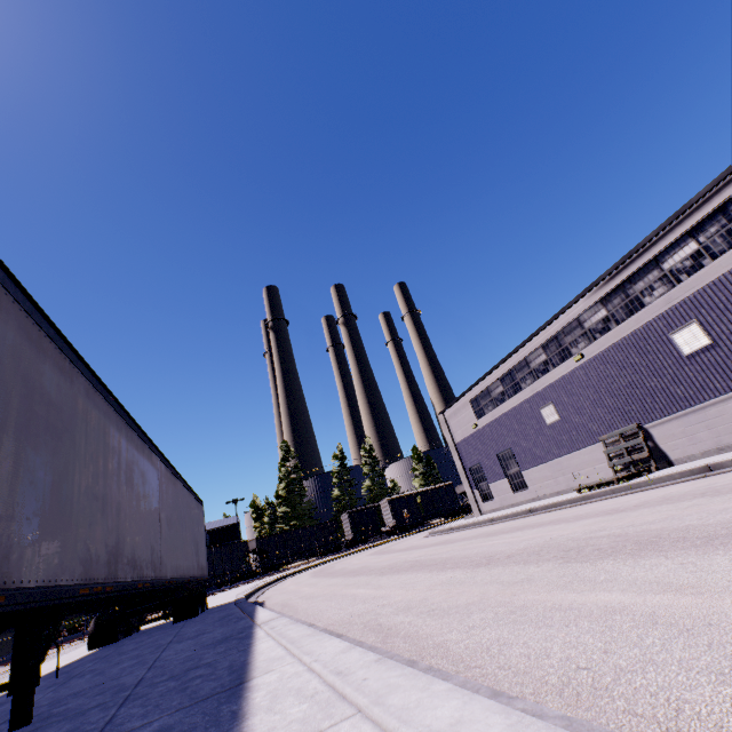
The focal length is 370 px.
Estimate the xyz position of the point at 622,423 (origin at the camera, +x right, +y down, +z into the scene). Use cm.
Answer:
(1108, 249, 1579)

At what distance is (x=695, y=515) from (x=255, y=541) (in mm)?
46309

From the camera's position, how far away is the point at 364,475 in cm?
6384

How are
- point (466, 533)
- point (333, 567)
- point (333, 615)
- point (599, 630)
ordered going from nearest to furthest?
point (599, 630) < point (333, 615) < point (466, 533) < point (333, 567)

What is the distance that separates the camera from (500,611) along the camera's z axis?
11.0ft

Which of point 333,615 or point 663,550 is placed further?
point 333,615

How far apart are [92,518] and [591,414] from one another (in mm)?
18750

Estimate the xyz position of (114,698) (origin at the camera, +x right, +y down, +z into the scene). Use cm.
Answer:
(-220, 291, 321)

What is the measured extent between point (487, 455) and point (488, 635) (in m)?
23.0

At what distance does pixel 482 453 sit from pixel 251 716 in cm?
2488

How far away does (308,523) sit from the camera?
5956 centimetres

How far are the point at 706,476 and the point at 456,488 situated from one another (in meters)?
51.5

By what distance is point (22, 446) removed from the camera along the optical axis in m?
3.32

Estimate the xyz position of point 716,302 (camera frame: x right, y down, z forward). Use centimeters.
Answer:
(1188, -215, 1240)

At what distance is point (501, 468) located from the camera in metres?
23.1

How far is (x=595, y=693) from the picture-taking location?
169cm

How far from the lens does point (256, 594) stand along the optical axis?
16562mm

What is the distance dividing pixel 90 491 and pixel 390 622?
4014 mm

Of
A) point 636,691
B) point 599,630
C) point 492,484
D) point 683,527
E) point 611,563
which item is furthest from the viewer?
point 492,484

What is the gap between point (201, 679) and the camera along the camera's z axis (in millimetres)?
2924

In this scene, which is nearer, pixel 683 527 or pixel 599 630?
pixel 599 630

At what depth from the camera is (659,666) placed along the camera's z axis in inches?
68.9

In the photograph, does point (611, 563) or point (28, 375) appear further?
point (611, 563)
